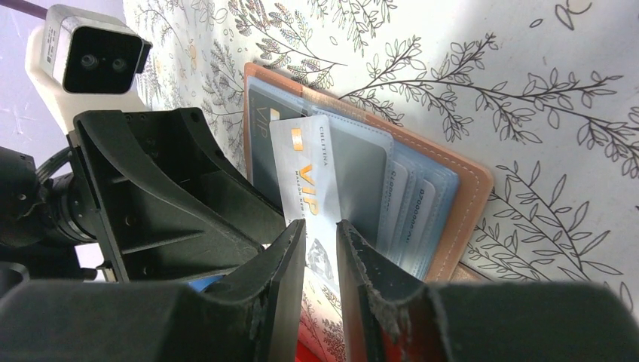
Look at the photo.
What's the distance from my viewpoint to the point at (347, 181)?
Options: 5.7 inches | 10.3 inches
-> 5.7 inches
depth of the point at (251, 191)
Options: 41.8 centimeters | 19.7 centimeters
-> 19.7 centimeters
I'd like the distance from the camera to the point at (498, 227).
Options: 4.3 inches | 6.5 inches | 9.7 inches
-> 4.3 inches
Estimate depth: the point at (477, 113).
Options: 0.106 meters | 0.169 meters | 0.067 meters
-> 0.106 meters
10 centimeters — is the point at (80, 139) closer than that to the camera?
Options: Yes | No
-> No
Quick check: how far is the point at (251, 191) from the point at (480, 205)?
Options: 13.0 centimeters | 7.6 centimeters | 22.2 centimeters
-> 13.0 centimeters
